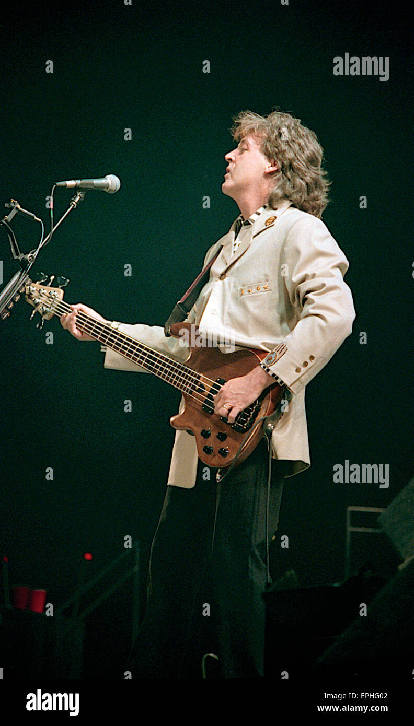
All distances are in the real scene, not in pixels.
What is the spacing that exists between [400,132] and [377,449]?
1374mm

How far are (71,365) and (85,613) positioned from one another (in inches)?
42.3

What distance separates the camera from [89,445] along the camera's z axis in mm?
2996

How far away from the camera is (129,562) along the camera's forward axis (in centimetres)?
288

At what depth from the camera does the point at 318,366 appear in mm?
2275

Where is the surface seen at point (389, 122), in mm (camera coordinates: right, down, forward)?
(788, -1038, 2852)

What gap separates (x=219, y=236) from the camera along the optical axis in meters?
2.98

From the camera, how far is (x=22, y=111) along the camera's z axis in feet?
9.92

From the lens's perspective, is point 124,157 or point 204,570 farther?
point 124,157

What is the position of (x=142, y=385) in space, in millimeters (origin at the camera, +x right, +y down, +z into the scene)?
(-294, 102, 3041)

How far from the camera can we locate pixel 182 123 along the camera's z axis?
2.98 m

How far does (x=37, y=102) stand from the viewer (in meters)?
3.02

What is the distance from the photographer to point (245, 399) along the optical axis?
222 cm

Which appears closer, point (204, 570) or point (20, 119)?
point (204, 570)

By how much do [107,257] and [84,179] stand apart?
42cm

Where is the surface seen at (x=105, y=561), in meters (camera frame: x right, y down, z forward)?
(-0.44, 0.87, 2.88)

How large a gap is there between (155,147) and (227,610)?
6.52ft

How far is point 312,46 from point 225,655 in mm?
2499

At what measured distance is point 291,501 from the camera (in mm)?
2947

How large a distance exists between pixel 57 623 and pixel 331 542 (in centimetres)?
119

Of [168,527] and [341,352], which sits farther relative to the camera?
[341,352]
